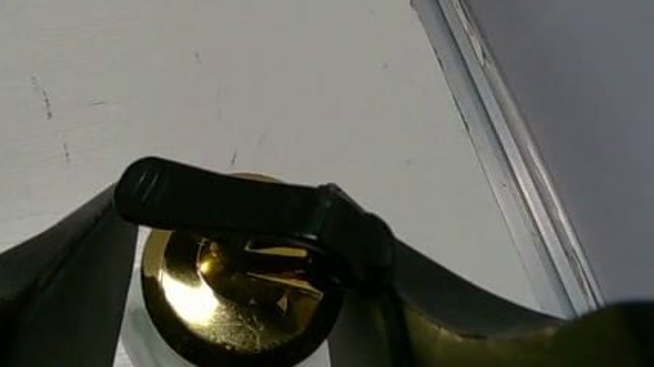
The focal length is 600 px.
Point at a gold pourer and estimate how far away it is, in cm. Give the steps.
Location: (247, 306)
Opposite edges: (143, 296), (335, 319)
Size in pixels = sqrt((335 - 143)^2 + (319 - 296)^2) = 193 px
Real size ≈ 3.4 cm
Distance from the camera = focal length * real size / size in pixels = 600 * 3.4 / 193 = 10.6 cm
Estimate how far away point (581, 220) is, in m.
0.428
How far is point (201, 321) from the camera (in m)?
0.106
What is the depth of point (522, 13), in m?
0.447
